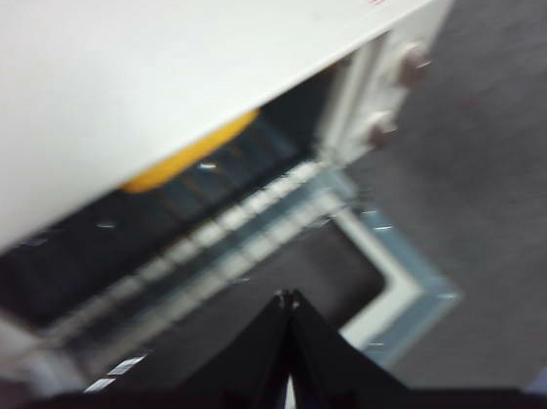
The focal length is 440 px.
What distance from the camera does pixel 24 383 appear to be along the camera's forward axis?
0.346m

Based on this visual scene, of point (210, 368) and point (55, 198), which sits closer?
point (210, 368)

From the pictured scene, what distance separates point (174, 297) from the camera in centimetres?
37.9

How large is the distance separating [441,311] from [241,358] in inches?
13.53

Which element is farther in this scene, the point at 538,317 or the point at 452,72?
the point at 452,72

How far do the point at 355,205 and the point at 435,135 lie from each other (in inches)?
5.17

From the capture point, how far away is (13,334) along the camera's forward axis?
26.5 cm

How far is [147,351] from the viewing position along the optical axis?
0.358m

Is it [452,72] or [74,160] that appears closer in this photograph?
[74,160]

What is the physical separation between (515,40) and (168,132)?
499mm

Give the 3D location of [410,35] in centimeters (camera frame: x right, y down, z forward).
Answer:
(9.1, -11.3, 29.8)

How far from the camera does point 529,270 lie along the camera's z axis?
41.2 cm

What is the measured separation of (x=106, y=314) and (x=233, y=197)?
0.137 metres

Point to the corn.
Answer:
[188, 157]

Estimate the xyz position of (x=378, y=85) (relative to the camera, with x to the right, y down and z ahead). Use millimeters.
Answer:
(78, -88, 330)

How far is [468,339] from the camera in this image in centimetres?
37.8

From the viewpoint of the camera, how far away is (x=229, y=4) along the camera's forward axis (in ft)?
0.879

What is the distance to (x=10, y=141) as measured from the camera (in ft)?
0.715
